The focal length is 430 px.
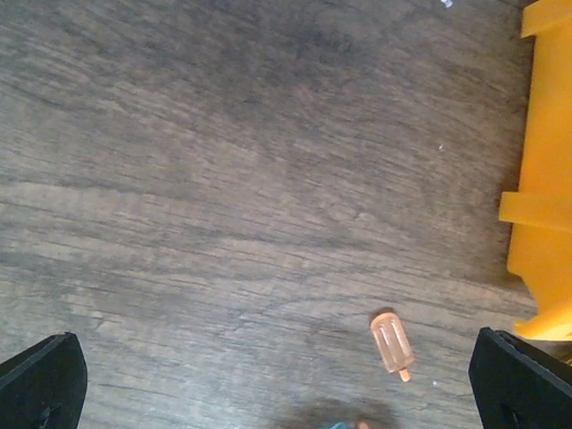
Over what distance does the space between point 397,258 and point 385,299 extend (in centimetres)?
2.1

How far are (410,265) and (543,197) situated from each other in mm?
64

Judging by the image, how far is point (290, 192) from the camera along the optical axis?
0.643ft

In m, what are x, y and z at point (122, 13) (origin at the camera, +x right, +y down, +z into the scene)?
(-0.070, -0.086, 0.177)

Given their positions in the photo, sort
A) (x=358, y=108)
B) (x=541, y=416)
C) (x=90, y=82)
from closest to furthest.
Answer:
1. (x=541, y=416)
2. (x=90, y=82)
3. (x=358, y=108)

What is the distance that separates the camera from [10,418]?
6.9 centimetres

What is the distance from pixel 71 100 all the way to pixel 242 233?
0.303 feet

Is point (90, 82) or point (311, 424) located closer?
point (90, 82)

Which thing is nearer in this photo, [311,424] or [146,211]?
[146,211]

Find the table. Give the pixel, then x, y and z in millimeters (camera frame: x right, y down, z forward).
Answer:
(197, 155), at (-39, -26, 187)

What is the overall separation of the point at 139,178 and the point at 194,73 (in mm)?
52

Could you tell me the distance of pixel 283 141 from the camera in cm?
19.4

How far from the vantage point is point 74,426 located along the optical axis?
9.1cm

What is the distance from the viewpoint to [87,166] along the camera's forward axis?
18.0cm

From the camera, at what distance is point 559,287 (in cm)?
17.4

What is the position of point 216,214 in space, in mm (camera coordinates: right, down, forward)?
(-31, 0, 191)

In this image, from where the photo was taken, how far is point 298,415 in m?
0.205

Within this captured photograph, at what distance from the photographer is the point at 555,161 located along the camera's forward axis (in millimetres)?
188
